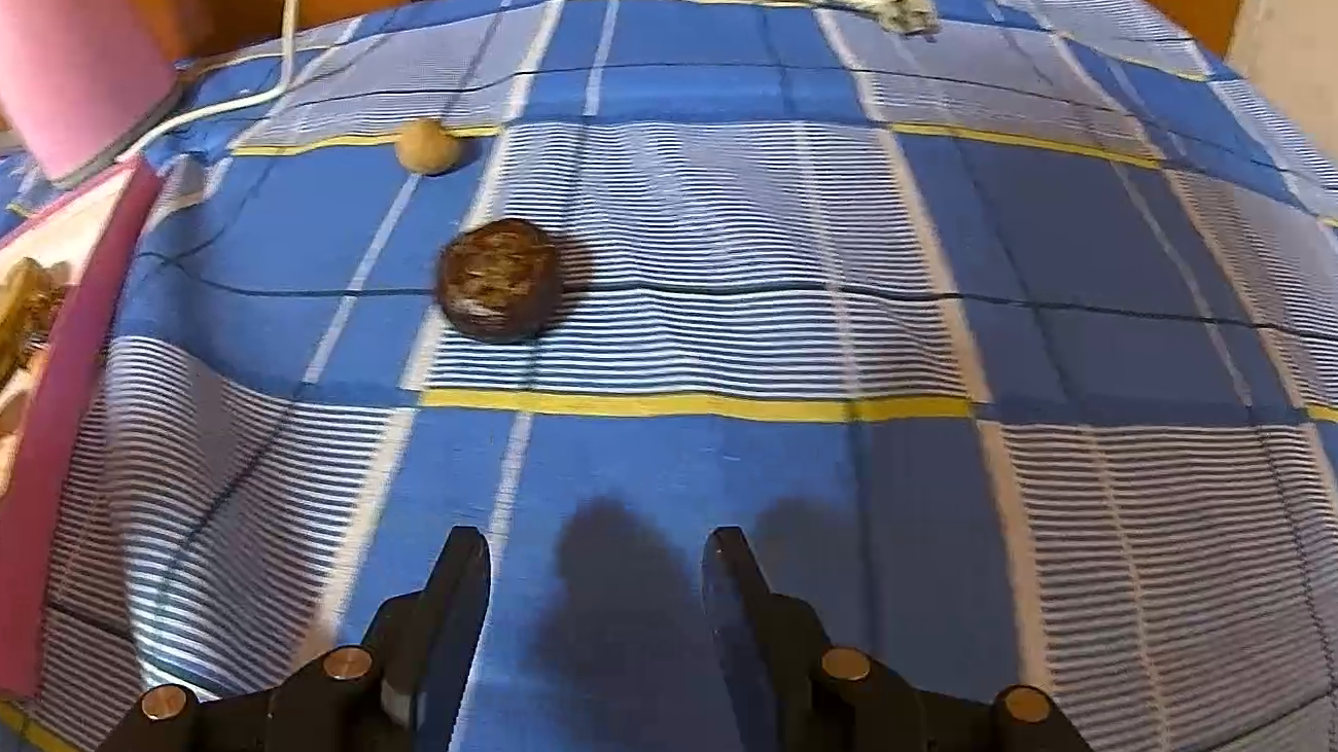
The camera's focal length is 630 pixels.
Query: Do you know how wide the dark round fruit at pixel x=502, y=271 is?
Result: About 1.5 in.
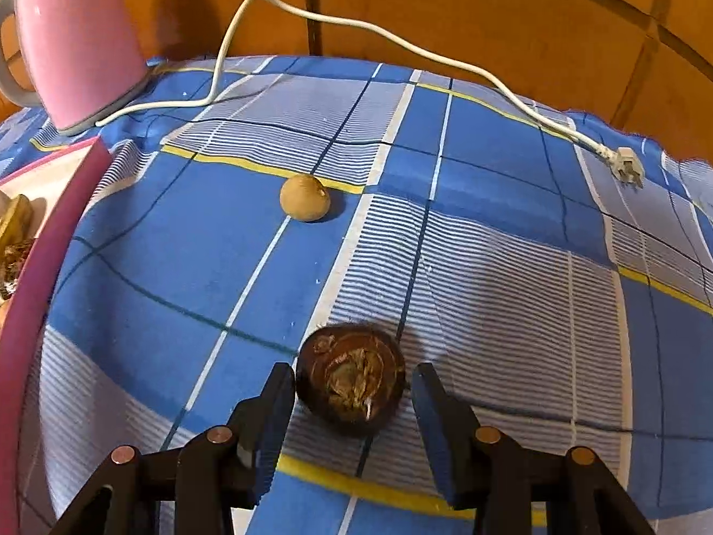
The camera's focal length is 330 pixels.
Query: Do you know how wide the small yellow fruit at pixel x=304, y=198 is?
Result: About 1.1 in.
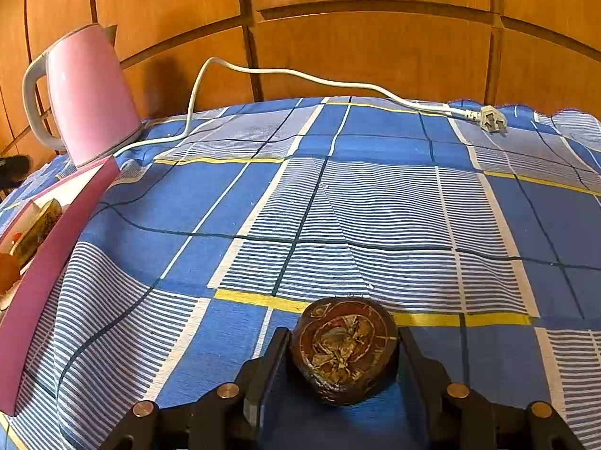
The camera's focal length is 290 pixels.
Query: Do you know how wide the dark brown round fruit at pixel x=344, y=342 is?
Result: About 1.5 in.
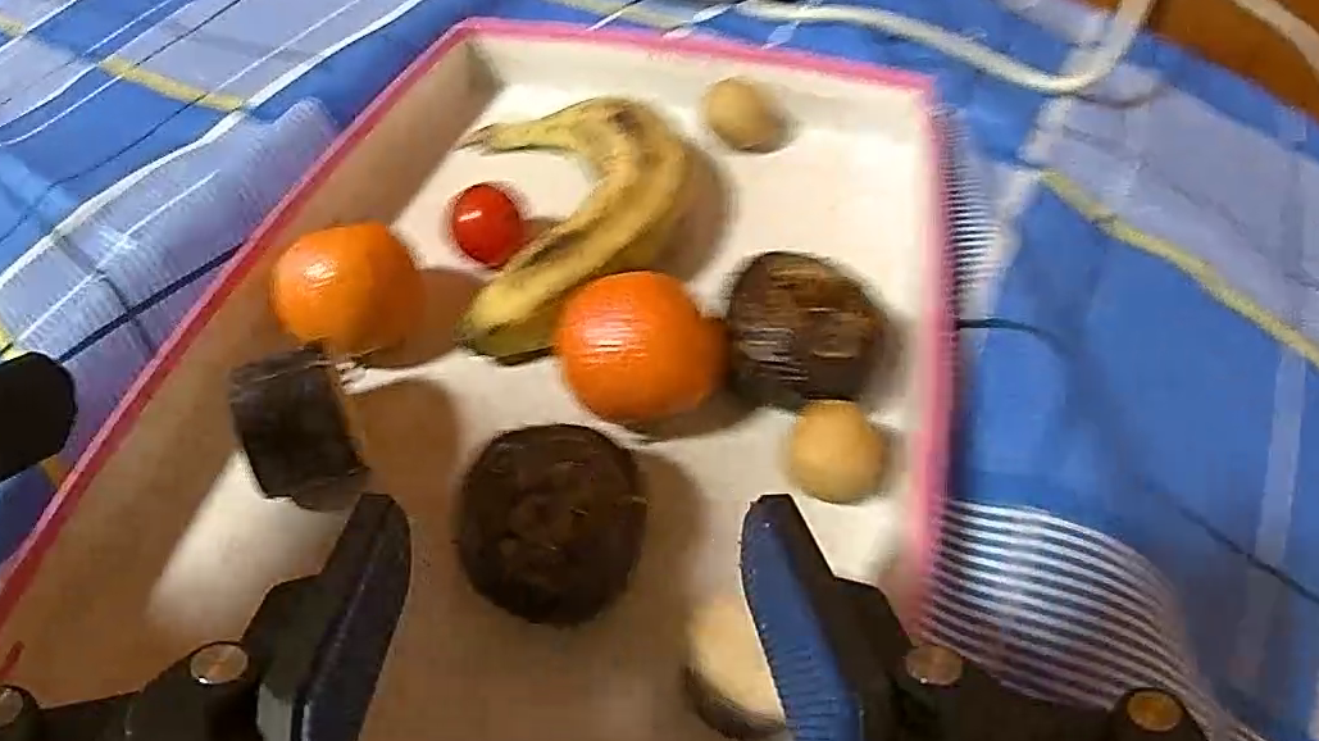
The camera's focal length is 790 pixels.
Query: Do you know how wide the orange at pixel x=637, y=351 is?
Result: About 1.5 in.
